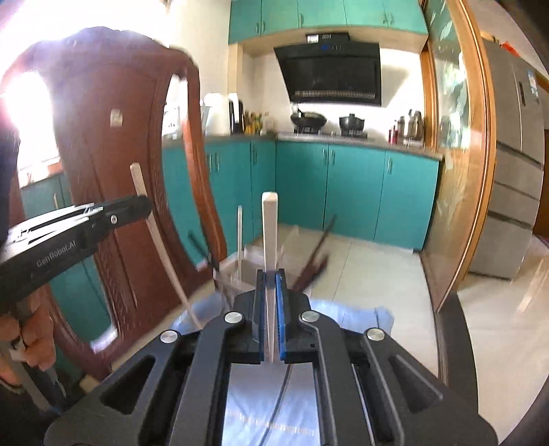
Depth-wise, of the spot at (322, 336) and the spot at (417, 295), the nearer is the spot at (322, 336).
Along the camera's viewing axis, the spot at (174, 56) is 30.5 centimetres out.
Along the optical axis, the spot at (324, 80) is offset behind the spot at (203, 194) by 108.5 centimetres.
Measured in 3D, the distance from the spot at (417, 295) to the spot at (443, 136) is 112.5 centimetres.
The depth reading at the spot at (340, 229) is 161.4 centimetres.
